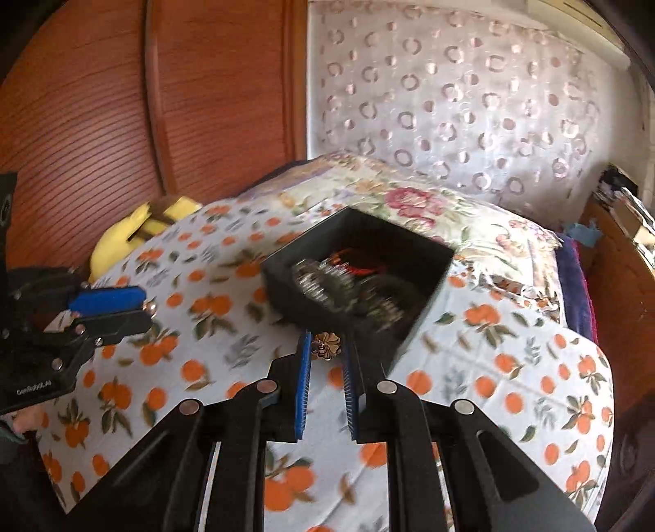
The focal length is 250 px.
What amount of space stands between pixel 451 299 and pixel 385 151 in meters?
1.97

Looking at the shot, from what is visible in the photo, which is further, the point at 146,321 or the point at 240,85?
the point at 240,85

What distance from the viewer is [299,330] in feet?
0.72

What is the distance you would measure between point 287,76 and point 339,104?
1017mm

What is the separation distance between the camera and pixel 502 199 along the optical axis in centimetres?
156.6

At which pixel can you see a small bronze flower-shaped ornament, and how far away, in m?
[326, 345], 0.126 m

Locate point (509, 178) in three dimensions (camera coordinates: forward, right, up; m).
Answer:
(1.435, 1.389, 0.743)

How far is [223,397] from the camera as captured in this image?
0.17 metres

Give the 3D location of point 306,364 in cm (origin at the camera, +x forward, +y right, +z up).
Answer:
(9.2, -0.8, -3.4)

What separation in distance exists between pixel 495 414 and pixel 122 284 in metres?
0.44

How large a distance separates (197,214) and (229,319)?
0.25 metres

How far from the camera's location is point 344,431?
15.3cm

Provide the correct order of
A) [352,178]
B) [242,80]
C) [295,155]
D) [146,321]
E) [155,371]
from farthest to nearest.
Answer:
[295,155]
[352,178]
[242,80]
[155,371]
[146,321]

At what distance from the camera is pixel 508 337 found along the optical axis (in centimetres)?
20.3

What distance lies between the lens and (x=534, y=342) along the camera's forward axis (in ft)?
0.64

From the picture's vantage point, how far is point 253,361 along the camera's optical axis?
19.4 centimetres

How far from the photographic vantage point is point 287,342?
209 mm
